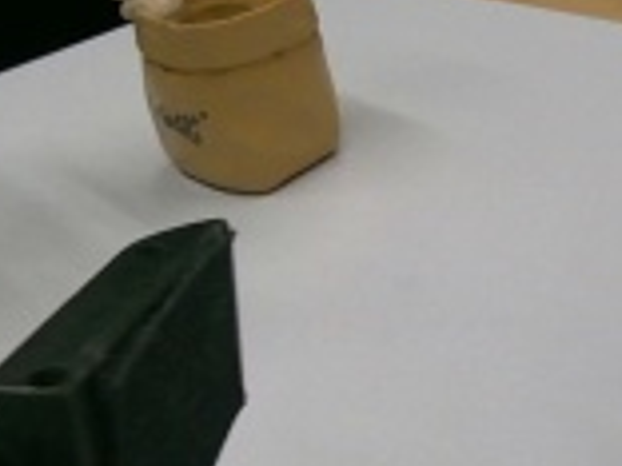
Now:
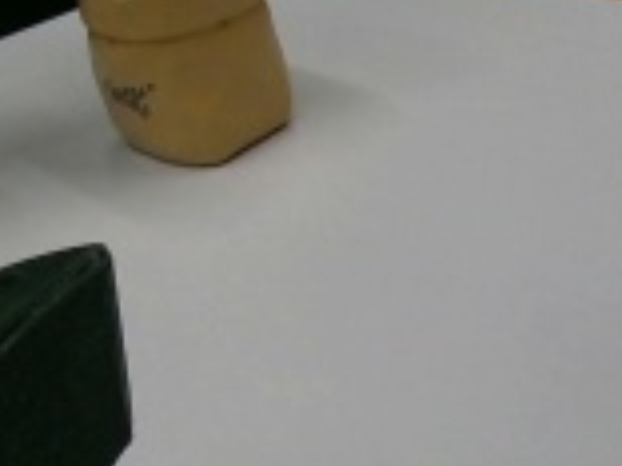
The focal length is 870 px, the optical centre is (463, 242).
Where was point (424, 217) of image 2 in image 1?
[473, 252]
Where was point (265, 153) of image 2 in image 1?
[313, 181]
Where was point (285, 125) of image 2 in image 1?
[332, 154]
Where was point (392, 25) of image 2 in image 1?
[437, 53]
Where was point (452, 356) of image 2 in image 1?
[503, 398]
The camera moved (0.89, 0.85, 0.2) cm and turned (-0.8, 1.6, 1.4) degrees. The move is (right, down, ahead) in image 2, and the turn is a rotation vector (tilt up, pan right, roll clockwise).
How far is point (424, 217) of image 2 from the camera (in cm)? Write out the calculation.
Same point in image 1: (473, 252)
Lens distortion: small
Corrected for the turn = (473, 252) rotated by (0.8, -1.6, -1.4) degrees = (449, 240)
Parallax in x = 449 - 424 = 25 px
Pixels from centre = 449 - 463 = -14 px
Depth = (focal length * move right - pixels from centre * move ahead) / parallax = (870 * 0.89 - (-14) * 0.2) / 25 = (774.3 - (-2.8)) / 25 = 777.1 / 25 = 31.1 cm
